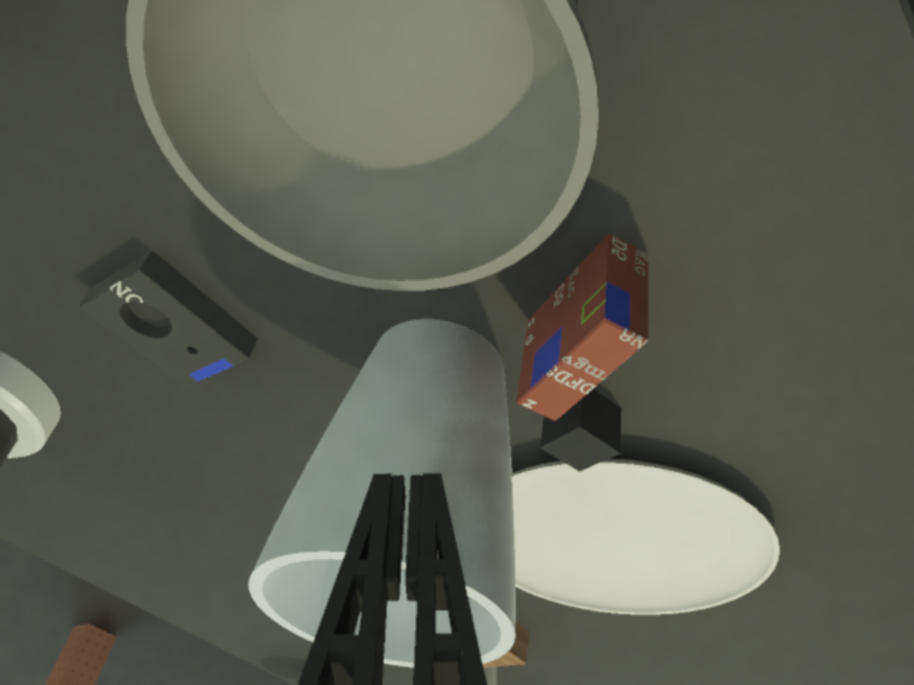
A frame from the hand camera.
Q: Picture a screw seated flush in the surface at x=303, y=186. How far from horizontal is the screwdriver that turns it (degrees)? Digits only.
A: 33
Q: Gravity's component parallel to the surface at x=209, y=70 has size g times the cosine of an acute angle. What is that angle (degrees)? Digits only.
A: 32
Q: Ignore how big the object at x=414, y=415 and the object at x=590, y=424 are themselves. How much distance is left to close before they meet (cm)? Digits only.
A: 2
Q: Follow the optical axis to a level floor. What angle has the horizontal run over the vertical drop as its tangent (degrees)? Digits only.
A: 49
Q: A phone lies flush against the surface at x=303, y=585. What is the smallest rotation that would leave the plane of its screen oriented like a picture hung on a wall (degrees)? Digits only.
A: 6
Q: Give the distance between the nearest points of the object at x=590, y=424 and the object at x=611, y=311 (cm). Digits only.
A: 3
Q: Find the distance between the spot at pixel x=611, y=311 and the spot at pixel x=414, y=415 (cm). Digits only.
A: 8
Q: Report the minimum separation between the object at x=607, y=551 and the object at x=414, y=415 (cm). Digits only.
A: 4
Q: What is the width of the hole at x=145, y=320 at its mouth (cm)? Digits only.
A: 2
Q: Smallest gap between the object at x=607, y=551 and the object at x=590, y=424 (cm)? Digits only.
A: 1
